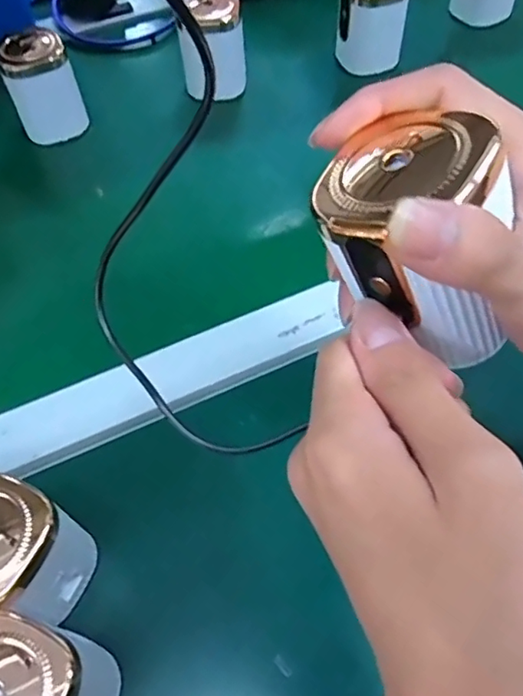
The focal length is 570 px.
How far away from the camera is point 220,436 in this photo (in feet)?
1.16

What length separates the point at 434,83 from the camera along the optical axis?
0.18 m

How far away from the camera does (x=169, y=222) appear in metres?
0.53

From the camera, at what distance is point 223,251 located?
0.54 meters

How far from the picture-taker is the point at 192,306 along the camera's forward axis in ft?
1.77

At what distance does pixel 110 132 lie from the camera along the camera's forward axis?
62.6cm

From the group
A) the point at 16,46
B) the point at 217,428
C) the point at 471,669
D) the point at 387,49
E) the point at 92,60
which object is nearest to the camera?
the point at 471,669

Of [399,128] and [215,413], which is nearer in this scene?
[399,128]

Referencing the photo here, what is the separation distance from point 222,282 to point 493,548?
16.73 inches

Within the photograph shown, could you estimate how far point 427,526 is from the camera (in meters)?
0.14

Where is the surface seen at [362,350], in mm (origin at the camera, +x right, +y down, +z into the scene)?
(32, 1, 181)

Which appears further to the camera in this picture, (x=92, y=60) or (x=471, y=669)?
(x=92, y=60)

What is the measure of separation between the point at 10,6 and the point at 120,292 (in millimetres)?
312

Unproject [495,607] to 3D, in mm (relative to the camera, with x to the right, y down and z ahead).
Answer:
(57, 63, 140)

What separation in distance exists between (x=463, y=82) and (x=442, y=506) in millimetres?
133

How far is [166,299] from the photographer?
53.5 centimetres

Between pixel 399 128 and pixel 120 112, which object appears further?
pixel 120 112

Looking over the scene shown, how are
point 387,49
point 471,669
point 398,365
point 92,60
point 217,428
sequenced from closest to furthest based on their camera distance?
1. point 471,669
2. point 398,365
3. point 217,428
4. point 387,49
5. point 92,60

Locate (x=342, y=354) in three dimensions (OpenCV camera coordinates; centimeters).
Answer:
(2.6, 0.2, 18.2)

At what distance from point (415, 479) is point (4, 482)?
194 millimetres

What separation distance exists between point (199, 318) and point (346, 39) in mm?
288

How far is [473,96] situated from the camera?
0.18 m

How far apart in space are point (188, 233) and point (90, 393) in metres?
0.22
